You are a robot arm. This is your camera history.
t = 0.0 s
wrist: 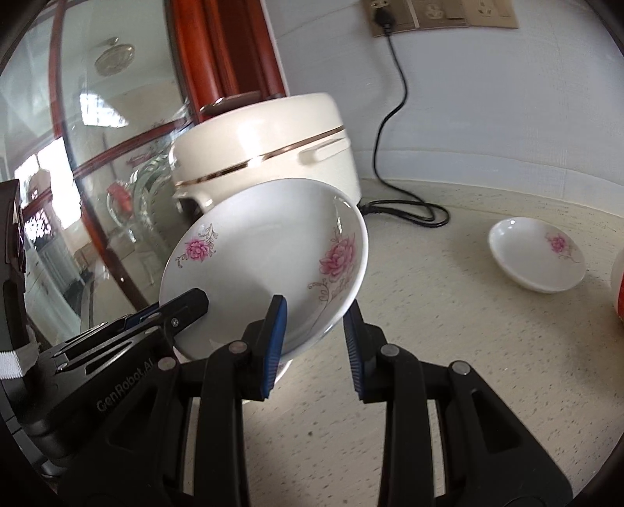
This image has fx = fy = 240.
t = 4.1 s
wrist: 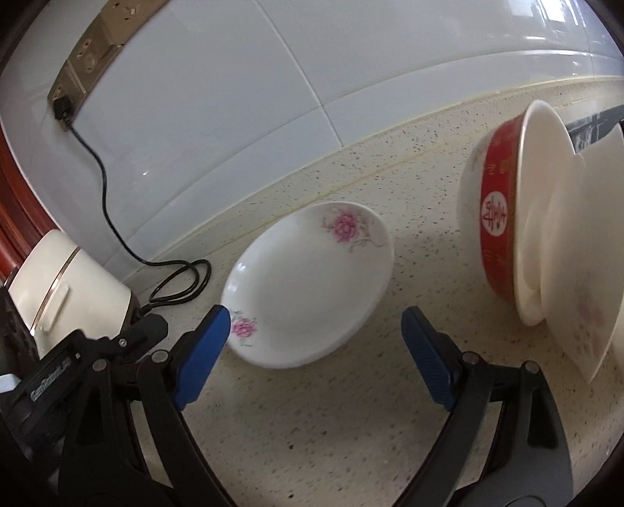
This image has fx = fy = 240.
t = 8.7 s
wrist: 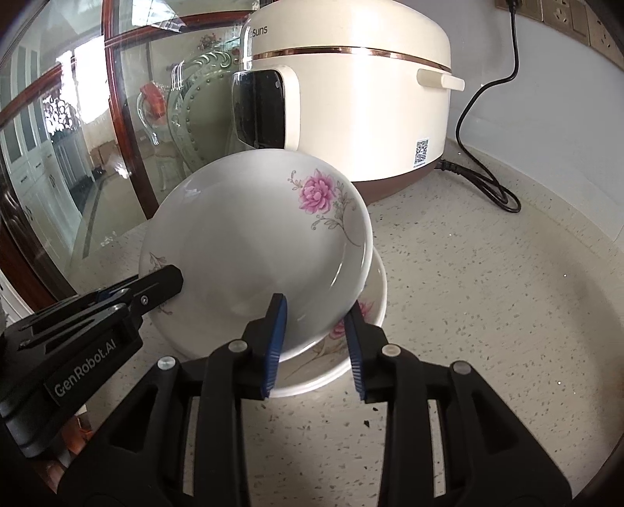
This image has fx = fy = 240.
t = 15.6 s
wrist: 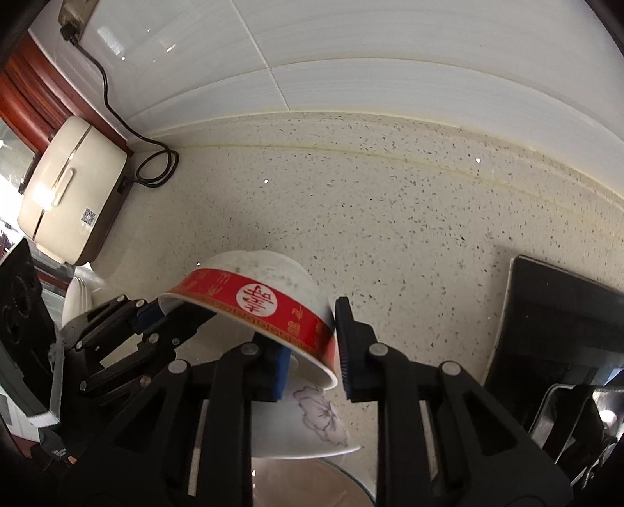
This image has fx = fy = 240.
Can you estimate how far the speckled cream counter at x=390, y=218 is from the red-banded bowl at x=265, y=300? The real-world distance between the red-banded bowl at x=265, y=300 and the speckled cream counter at x=390, y=218 is approximately 127 mm.
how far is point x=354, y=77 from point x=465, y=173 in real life The segment joining point x=465, y=173 and point x=354, y=77 has a length of 124 mm.
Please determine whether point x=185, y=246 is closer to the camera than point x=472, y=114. no
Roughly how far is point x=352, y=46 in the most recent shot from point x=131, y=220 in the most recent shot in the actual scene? Measured point to point, point x=352, y=46 in the most recent shot and point x=131, y=220 in the most recent shot are 408 mm apart.
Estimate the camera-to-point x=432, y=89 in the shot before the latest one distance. From where the picture was taken, point x=432, y=89 in the shot before the latest one is about 178 mm away.
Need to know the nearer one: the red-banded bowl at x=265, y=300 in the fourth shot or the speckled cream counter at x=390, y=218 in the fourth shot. Between the red-banded bowl at x=265, y=300 in the fourth shot and the speckled cream counter at x=390, y=218 in the fourth shot, the one more in the foreground is the red-banded bowl.
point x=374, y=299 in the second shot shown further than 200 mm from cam no
